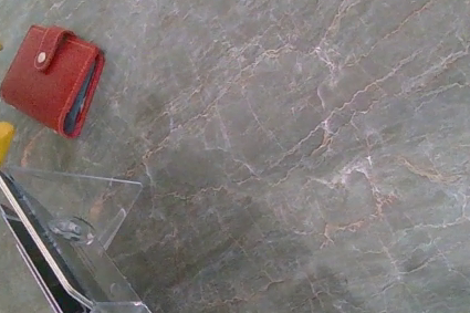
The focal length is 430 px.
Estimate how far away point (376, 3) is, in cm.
23.2
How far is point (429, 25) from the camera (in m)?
0.216
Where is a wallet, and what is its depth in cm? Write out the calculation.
Position in the image: (51, 79)
Edge pixels: (34, 119), (76, 35)
Size in pixels = sqrt((76 - 34)^2 + (119 - 35)^2) = 94 px
Real size ≈ 7.9 cm
Depth = focal length * real size / size in pixels = 430 * 7.9 / 94 = 36.1 cm
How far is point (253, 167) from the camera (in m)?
0.261
